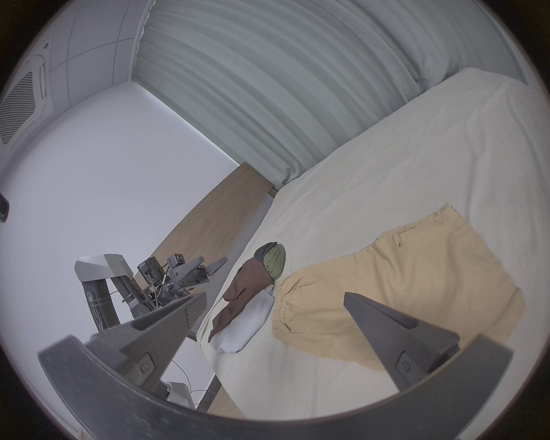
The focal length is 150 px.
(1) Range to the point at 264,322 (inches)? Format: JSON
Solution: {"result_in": 16.4}
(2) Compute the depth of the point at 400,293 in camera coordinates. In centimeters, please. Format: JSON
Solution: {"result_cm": 18.4}
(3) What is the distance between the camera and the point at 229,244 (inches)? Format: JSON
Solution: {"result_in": 42.3}
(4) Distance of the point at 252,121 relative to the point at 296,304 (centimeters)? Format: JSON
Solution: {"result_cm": 136.3}
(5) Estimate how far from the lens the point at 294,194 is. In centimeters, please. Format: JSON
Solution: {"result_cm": 105.0}
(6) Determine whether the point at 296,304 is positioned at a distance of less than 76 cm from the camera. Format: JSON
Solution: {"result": true}
